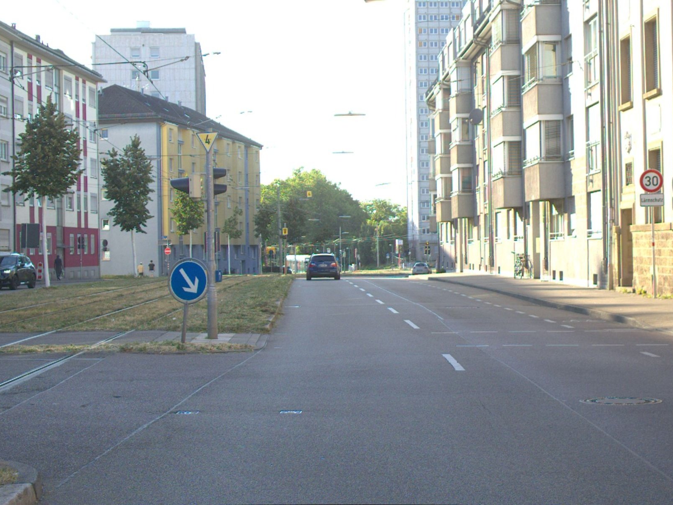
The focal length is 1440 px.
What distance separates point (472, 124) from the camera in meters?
78.9

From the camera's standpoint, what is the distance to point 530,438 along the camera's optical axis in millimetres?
11338

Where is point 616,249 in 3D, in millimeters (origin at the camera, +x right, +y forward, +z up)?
(8384, 43148, 94)

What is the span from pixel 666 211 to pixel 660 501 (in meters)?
30.3

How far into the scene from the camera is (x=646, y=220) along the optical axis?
39839 mm

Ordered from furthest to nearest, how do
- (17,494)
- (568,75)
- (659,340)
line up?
(568,75) > (659,340) > (17,494)

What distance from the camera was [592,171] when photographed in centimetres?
4723

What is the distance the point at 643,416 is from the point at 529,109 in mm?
48154

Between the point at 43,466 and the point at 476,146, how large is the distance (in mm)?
69994

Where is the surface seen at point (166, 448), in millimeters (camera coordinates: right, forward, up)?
(-1252, 10621, -1436)

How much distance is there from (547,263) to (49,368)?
137ft

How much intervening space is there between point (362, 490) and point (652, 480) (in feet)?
6.26

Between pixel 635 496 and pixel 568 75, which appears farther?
pixel 568 75

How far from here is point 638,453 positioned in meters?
10.6

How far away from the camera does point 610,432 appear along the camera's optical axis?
11.6 m

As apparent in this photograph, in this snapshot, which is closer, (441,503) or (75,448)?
(441,503)

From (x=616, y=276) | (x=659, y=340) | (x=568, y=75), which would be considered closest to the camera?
(x=659, y=340)

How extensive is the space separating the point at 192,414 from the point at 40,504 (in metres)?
4.75

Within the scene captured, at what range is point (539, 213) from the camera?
194 ft

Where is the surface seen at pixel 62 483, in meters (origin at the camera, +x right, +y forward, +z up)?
(-1.73, 9.10, -1.45)

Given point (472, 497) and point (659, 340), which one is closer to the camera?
point (472, 497)

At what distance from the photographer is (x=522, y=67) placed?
59.9m

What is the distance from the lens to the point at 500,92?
71.0m
